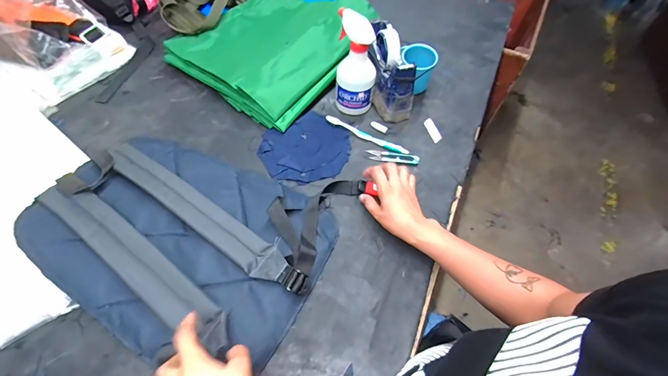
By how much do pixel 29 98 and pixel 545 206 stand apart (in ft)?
6.229

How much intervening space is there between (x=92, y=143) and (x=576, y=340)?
2.482ft

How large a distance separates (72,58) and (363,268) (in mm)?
754

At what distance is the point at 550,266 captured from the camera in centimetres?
136.3

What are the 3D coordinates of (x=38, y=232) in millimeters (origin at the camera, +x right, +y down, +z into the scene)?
(-430, 64, 439)

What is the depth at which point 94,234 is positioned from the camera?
427 millimetres

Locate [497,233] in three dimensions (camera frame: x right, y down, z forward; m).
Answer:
(0.785, 0.219, 1.445)

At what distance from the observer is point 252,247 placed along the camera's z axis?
46.6 cm

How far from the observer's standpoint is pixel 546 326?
22.3 centimetres

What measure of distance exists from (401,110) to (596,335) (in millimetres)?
504

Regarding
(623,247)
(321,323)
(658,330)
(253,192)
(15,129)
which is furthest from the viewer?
(623,247)

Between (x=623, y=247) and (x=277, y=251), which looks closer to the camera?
(x=277, y=251)

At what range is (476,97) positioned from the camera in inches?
26.63

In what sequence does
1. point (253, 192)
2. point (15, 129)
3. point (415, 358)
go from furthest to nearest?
point (15, 129)
point (253, 192)
point (415, 358)

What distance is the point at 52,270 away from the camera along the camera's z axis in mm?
419

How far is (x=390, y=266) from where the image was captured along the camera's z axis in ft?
1.557

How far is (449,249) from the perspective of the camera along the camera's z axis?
42.3 cm

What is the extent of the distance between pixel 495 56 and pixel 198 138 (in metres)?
0.766

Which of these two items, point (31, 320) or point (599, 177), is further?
point (599, 177)

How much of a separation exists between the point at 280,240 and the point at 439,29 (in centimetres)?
74.6

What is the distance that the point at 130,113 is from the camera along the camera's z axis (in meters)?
0.634

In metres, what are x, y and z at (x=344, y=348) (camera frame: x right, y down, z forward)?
(0.014, 0.218, 0.411)

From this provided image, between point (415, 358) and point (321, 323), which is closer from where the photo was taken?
point (415, 358)
